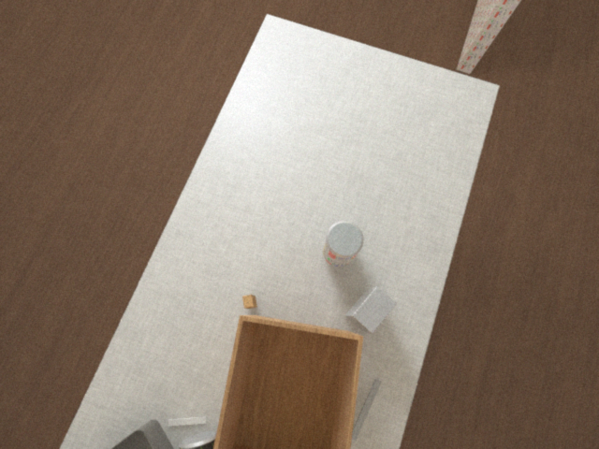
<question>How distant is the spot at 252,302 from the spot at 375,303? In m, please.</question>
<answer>0.221</answer>
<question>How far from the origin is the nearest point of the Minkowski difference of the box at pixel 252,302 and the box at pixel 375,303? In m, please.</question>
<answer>0.173</answer>
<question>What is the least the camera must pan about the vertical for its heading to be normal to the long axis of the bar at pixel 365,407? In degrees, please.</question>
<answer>62</answer>
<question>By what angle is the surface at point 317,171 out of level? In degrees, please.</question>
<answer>0</answer>
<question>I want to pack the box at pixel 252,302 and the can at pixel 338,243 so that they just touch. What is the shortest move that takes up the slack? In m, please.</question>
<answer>0.158</answer>
